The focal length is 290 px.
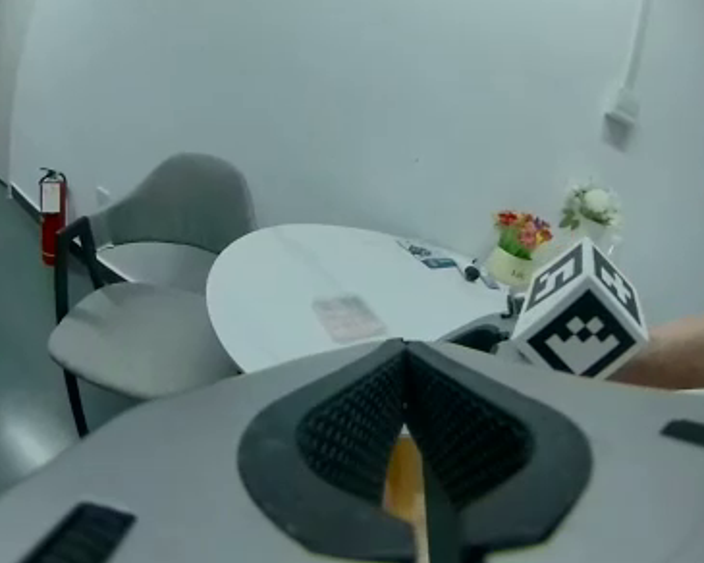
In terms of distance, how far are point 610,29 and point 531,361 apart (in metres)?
0.995

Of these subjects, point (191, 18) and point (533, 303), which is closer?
point (533, 303)

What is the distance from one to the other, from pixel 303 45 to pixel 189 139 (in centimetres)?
50.6

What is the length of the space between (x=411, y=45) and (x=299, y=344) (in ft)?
2.510

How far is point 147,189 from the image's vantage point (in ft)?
2.421

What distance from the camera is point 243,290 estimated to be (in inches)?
16.97

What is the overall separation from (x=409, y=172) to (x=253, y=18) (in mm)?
697

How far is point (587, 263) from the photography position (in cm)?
15.0

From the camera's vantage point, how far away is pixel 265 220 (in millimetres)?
921

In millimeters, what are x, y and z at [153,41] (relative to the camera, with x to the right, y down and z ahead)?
(-788, -807, 748)

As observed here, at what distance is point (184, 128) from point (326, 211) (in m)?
0.593

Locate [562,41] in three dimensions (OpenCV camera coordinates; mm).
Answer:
(573, -631, 481)

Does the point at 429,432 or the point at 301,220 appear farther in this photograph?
the point at 301,220

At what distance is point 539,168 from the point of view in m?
0.662

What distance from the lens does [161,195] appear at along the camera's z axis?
0.765m

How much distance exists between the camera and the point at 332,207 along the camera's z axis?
85.0 centimetres

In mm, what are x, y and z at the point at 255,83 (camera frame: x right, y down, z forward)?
(-317, -575, 736)

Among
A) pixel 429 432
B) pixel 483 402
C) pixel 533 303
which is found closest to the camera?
pixel 483 402

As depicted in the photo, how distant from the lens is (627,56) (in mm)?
437

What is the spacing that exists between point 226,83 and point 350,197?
1.795 feet

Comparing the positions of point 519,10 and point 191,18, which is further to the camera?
point 191,18

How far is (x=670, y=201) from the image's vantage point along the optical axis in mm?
590

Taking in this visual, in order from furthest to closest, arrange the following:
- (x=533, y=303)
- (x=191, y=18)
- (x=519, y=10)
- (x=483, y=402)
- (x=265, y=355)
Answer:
(x=191, y=18)
(x=519, y=10)
(x=265, y=355)
(x=533, y=303)
(x=483, y=402)
